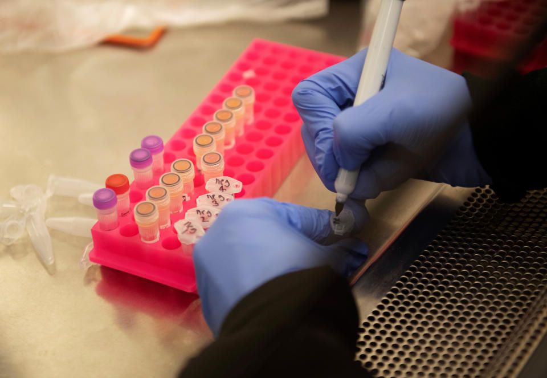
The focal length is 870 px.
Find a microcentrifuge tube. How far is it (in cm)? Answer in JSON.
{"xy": [40, 238], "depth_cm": 60.4}
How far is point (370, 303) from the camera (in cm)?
54.4
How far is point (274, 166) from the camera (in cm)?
64.1
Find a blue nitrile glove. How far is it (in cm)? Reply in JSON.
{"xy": [388, 126], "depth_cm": 57.0}
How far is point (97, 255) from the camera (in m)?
0.59
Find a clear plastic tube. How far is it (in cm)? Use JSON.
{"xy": [69, 186], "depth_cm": 64.4}
